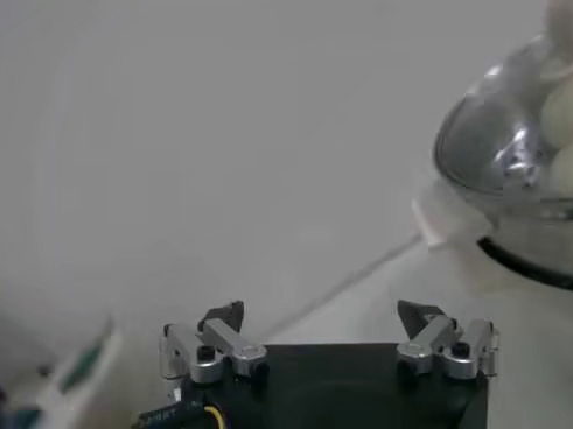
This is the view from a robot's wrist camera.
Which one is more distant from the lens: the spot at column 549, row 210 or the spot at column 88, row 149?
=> spot at column 88, row 149
